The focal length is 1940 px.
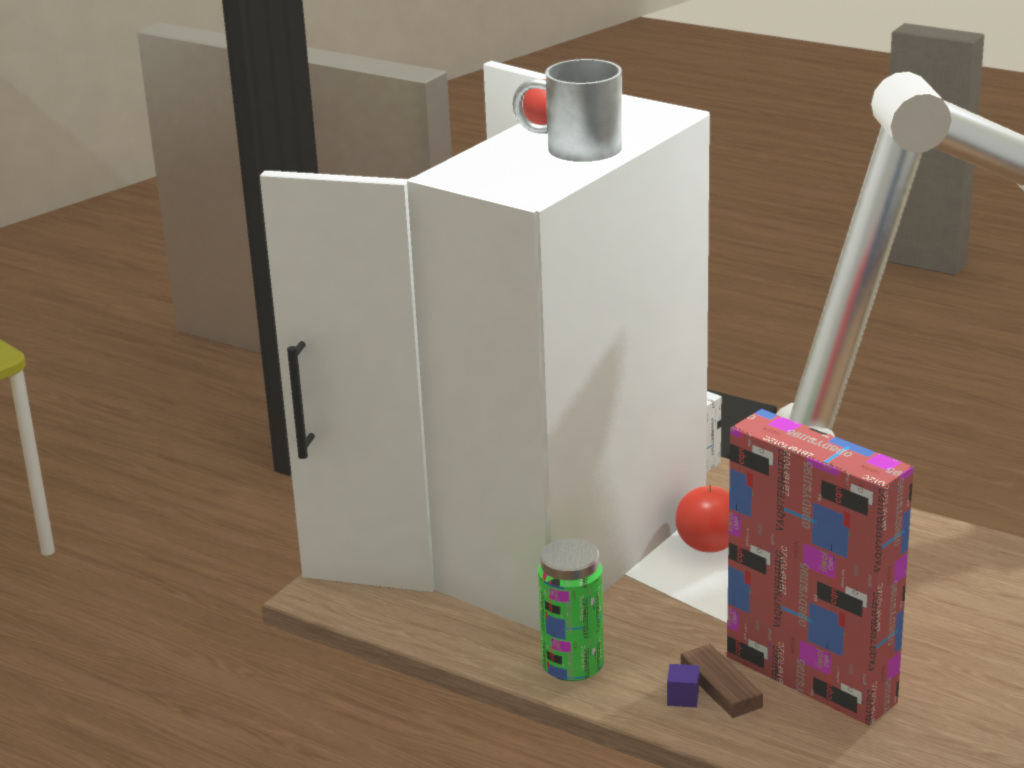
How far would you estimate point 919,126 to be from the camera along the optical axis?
207.9 centimetres

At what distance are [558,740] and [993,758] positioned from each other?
1.603 metres

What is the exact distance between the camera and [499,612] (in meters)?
2.185

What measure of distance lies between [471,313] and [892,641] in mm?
547

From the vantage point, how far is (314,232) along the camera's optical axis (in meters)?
2.047

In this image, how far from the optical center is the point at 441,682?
2.114m

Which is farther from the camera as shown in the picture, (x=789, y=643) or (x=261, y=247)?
(x=261, y=247)

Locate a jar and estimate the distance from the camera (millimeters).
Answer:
(571, 609), 2024 millimeters

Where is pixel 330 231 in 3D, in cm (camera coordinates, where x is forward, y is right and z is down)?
(204.2, -19.1, -16.1)

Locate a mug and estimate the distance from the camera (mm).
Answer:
(578, 109), 2002 mm

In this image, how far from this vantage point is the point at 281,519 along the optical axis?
13.684 feet

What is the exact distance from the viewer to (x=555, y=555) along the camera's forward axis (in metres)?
2.029

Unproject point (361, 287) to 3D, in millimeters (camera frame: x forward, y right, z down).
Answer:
(2064, -160, -103)

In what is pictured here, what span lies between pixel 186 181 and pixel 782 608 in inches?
119.83

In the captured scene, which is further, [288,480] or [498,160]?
[288,480]

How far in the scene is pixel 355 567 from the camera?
2240mm

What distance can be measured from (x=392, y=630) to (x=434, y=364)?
314mm

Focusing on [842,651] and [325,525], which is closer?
[842,651]

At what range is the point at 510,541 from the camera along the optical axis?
2.126 m
